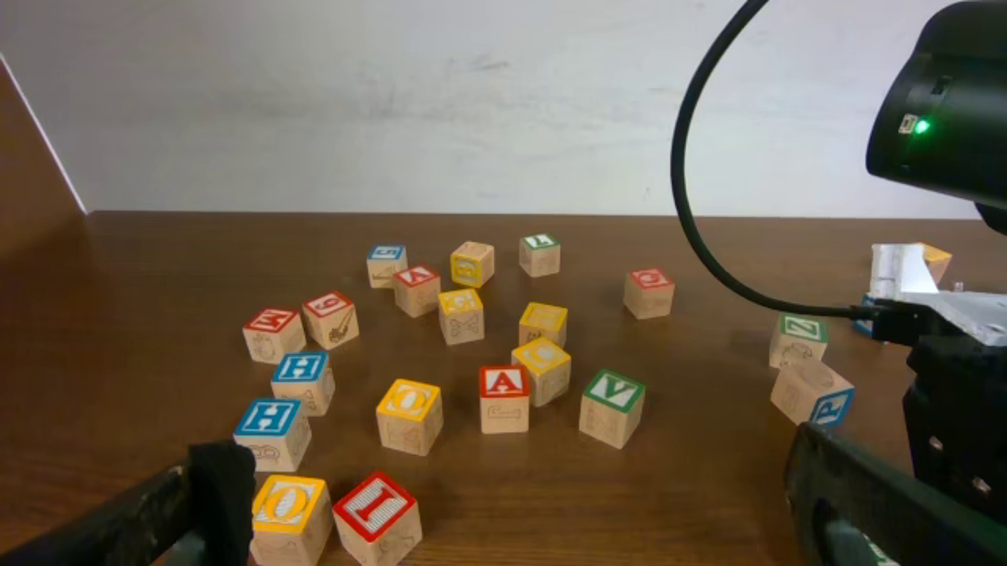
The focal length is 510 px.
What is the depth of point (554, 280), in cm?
48.7
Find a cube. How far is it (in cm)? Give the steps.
Location: (274, 431)
Opposite edges: (235, 434), (310, 434)
Size in pixels = 310 - 235 = 75 px
True size ≈ 4.3 cm
Depth = focal length × true size / size in pixels = 510 × 4.3 / 75 = 29.2 cm
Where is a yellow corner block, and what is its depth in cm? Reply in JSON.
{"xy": [288, 496], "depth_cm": 24.8}
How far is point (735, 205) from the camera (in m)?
0.608
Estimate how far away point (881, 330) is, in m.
0.267
